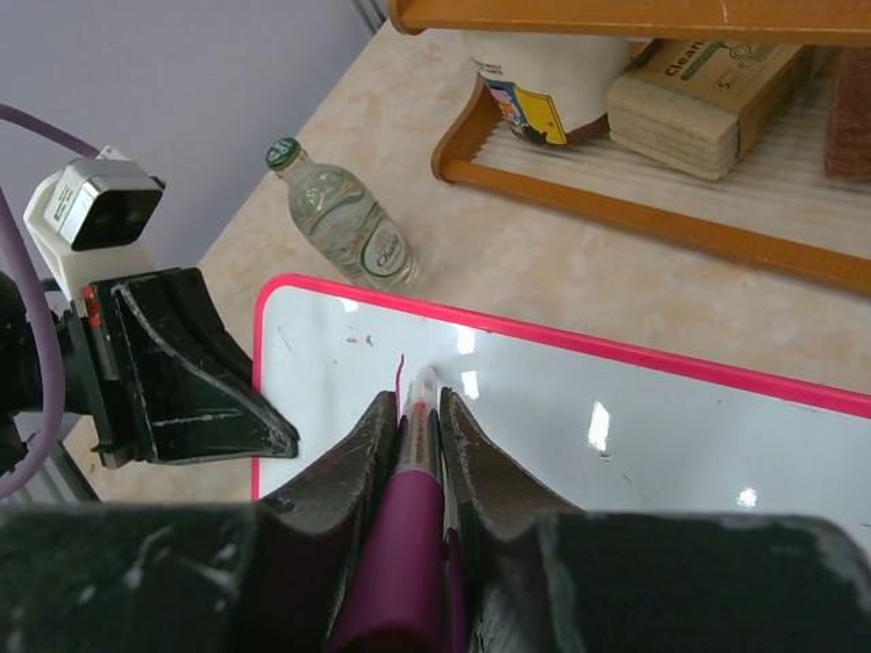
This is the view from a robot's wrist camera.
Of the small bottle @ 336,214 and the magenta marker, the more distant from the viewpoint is the small bottle.
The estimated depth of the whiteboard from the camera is 18 centimeters.
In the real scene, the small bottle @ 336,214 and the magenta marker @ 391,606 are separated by 38 centimeters, point to point.
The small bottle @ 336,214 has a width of 6 centimeters.
